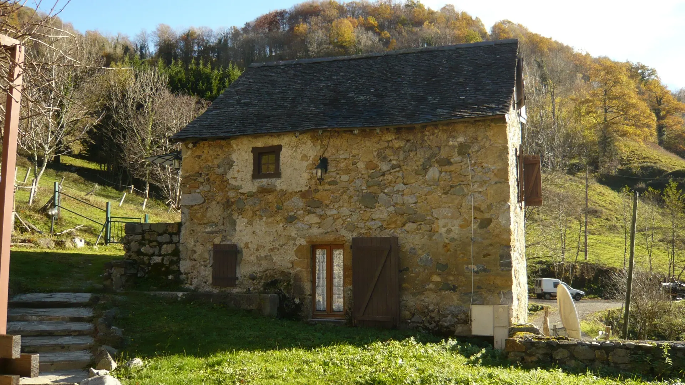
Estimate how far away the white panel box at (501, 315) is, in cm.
914.8
